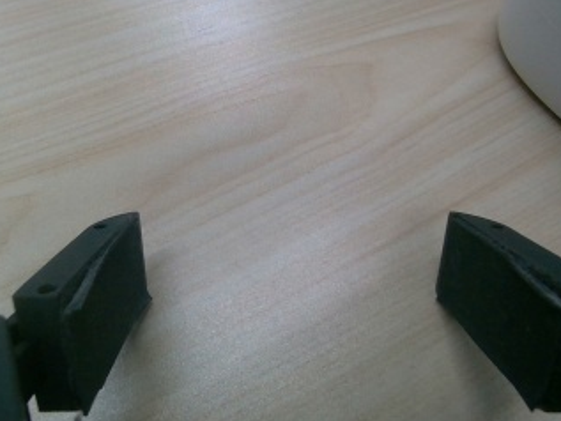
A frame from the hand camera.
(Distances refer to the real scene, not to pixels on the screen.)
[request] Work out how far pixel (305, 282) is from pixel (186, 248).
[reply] 38 mm
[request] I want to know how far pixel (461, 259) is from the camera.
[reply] 90 mm
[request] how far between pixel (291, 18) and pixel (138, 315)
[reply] 143 mm
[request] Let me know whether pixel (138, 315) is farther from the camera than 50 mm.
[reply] yes
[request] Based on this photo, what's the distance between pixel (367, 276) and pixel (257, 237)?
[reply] 36 mm
